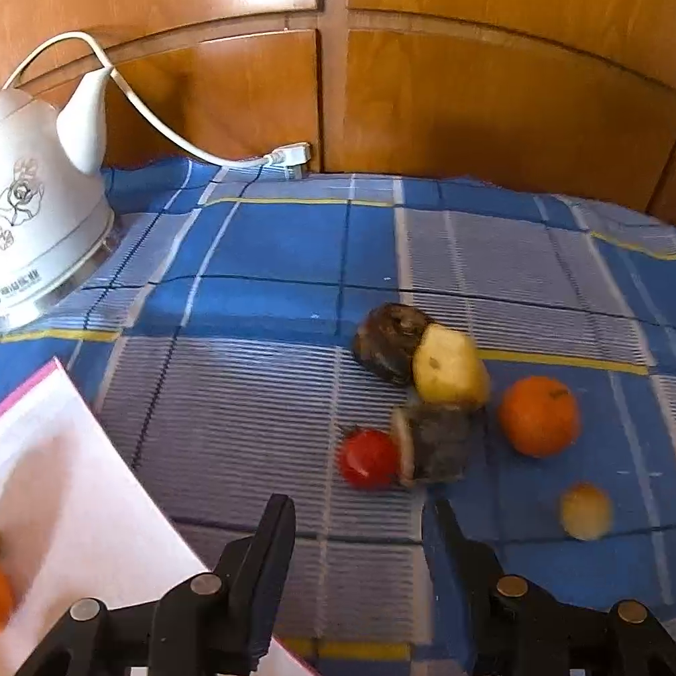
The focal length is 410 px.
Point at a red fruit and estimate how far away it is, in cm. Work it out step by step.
Position in the image: (368, 459)
Edges: (335, 459), (398, 459)
Span in pixels = 398 - 335 = 63 px
Physical span ≈ 2.6 cm
Depth = focal length * physical span / span in pixels = 410 * 2.6 / 63 = 16.9 cm
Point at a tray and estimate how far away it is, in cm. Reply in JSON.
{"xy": [92, 467], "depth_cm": 17.1}
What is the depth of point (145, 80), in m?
0.265
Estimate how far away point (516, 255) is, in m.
0.283
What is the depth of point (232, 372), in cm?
20.9
